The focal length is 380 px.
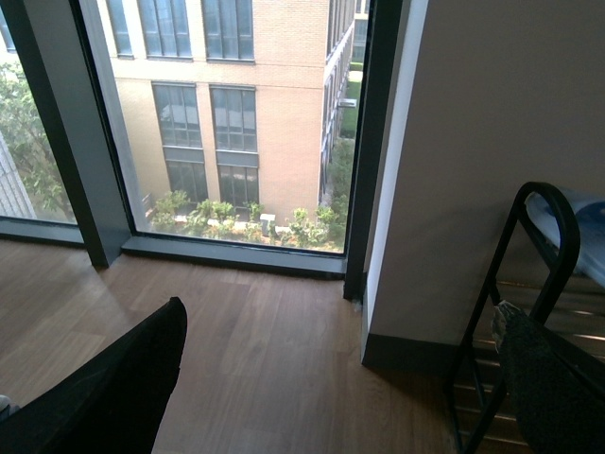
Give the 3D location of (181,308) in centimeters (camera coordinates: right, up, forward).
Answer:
(-3.1, -2.0, 9.7)

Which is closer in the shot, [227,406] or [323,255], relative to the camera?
[227,406]

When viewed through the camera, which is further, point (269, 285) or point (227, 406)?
point (269, 285)

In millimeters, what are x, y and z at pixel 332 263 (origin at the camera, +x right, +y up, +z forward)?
(92, -97, 1174)

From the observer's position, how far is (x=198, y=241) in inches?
48.16

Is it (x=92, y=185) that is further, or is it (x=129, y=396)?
(x=92, y=185)

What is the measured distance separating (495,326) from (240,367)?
2.865 feet

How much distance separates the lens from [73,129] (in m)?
0.92

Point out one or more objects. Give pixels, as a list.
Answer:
- window (237, 113)

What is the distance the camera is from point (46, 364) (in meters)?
0.91

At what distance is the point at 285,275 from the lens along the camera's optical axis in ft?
3.89

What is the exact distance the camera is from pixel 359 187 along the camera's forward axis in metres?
0.88

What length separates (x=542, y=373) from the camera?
79 mm

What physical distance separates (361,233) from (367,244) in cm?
3.3

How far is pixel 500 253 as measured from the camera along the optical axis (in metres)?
0.61

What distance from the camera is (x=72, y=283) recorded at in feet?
3.74

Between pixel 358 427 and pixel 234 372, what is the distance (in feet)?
1.00

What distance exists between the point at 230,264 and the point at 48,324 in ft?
1.70
